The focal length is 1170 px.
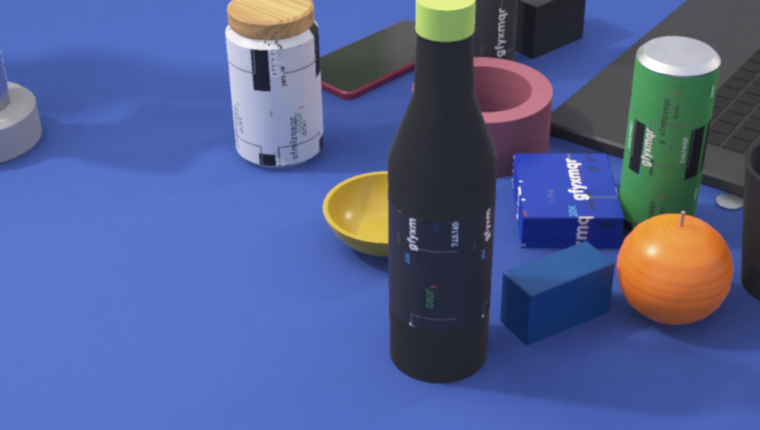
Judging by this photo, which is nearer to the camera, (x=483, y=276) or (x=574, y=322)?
(x=483, y=276)

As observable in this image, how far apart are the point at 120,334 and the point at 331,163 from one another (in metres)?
0.238

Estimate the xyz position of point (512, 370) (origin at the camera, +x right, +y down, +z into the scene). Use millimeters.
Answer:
(79, 93, 700)

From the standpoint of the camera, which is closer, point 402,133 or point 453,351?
point 402,133

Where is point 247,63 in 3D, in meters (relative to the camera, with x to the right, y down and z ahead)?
(-0.095, -0.109, 0.843)

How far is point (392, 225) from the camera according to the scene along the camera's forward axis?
0.649 metres

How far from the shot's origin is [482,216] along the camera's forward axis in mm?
636

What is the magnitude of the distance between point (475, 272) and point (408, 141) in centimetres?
8.9

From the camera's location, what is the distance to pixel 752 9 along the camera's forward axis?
3.602 ft

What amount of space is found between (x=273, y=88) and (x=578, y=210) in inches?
9.29

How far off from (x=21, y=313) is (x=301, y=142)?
245 mm

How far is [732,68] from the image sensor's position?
99.8 centimetres

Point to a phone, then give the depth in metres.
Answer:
[370,62], 1.024 metres

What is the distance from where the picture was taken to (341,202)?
823mm

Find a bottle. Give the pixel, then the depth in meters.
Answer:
[441, 207], 0.622 meters

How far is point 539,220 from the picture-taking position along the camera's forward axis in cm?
79.0

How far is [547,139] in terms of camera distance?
89.8cm

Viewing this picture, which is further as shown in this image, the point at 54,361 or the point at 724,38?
the point at 724,38

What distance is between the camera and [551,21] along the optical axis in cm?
103.8
